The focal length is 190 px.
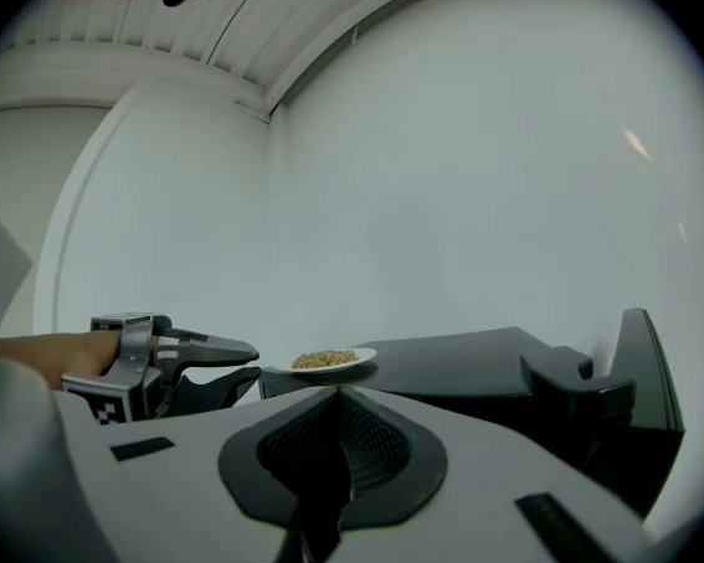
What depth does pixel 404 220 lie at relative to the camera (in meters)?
0.51

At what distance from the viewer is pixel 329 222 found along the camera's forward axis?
692 mm

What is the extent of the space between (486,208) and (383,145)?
40.1 centimetres

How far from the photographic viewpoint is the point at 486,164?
370 millimetres

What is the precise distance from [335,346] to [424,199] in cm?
54.3

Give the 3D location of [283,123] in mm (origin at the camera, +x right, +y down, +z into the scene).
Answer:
(-447, -1096, 1038)

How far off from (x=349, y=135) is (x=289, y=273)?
636mm

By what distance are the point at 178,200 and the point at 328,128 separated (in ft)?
2.43

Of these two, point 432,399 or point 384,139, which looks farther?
point 384,139

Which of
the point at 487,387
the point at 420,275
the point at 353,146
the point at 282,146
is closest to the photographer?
the point at 487,387

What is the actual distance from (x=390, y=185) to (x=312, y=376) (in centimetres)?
55.7

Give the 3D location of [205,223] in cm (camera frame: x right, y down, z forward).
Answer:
(-61.6, -25.5, 65.6)

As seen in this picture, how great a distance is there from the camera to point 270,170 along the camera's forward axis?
3.169 ft

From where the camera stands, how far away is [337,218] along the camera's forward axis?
673mm

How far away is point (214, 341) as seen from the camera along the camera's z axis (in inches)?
6.28

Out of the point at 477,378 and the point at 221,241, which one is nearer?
the point at 477,378

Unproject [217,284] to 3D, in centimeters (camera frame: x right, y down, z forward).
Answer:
(-53.6, 0.7, 65.1)

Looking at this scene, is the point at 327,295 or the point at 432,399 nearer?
the point at 432,399

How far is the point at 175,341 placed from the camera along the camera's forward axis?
5.06 inches

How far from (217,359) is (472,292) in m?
0.47

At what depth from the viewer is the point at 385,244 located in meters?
0.55

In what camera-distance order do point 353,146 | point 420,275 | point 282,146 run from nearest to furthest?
point 420,275 → point 353,146 → point 282,146

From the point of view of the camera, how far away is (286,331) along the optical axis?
78.9cm
